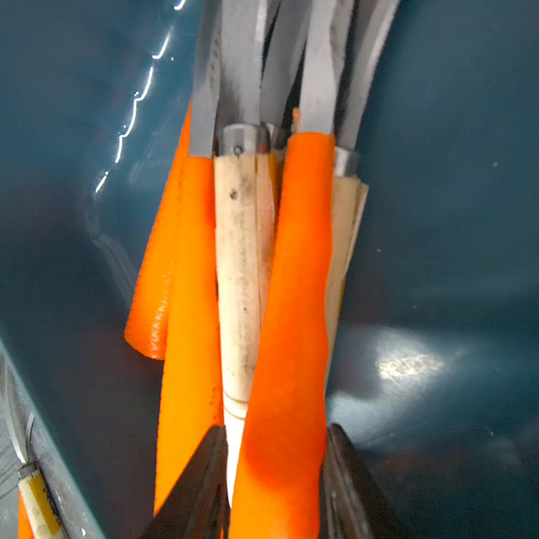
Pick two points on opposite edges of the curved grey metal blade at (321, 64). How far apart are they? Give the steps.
Actual span ≈ 1.1 cm
Endpoints: (304, 62), (343, 68)
Apparent span = √((343 − 304)² + (68 − 62)²) = 39 px
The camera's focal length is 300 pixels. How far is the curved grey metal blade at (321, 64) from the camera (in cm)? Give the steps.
Depth = focal length × actual span / apparent span = 300 × 1.1 / 39 = 8.5 cm
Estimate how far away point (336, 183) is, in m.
0.099
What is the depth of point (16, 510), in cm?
42.5
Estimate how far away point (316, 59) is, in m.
0.089
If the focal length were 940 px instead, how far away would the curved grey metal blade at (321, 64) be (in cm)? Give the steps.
Depth = focal length × actual span / apparent span = 940 × 1.1 / 39 = 26.5 cm
